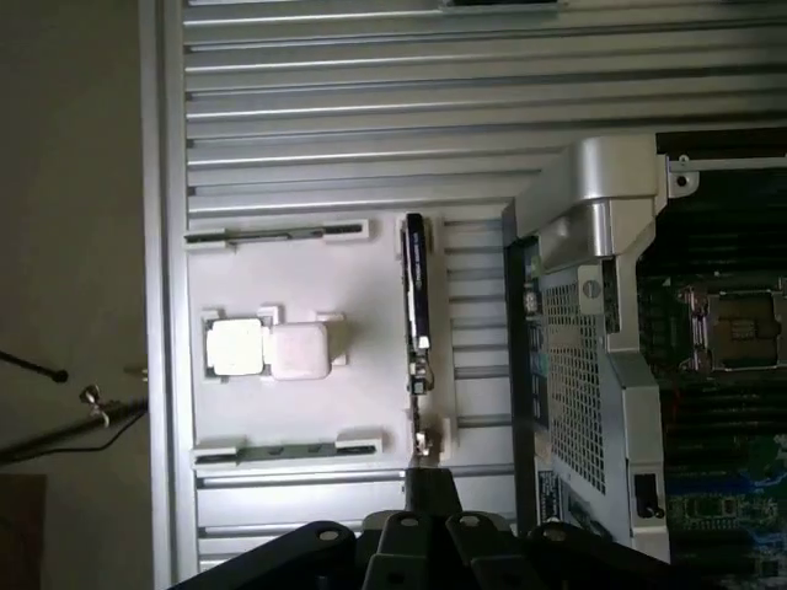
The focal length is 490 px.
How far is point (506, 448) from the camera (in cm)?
38.7
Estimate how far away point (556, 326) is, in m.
0.310
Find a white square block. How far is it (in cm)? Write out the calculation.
Position in the image: (299, 357)
Endpoints: (270, 353), (327, 350)
Span in pixels = sqrt((327 - 270)^2 + (353 - 350)^2) = 57 px
Real span: about 2.8 cm
Depth = focal length * real span / span in pixels = 490 * 2.8 / 57 = 24.1 cm
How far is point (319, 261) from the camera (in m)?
0.387
